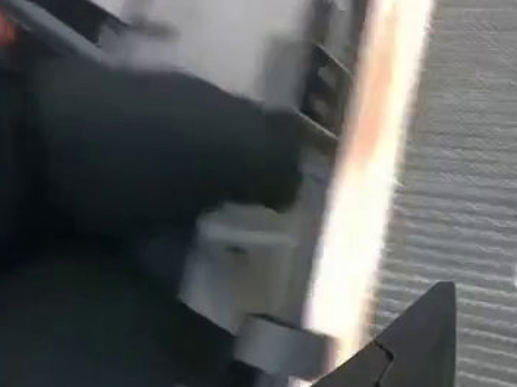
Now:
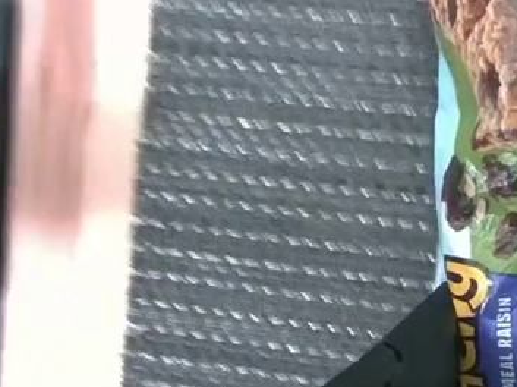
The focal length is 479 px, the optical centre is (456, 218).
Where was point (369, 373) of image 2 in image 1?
on the gripper
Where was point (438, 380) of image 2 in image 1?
on the gripper
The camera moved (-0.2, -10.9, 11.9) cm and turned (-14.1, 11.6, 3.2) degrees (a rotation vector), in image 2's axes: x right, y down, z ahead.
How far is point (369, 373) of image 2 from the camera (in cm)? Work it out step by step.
Same point in image 1: it moves with the camera, so can't triangulate
Estimated depth ≈ 6.5 cm
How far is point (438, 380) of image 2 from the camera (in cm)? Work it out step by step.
Same point in image 1: it moves with the camera, so can't triangulate
Estimated depth ≈ 6.8 cm
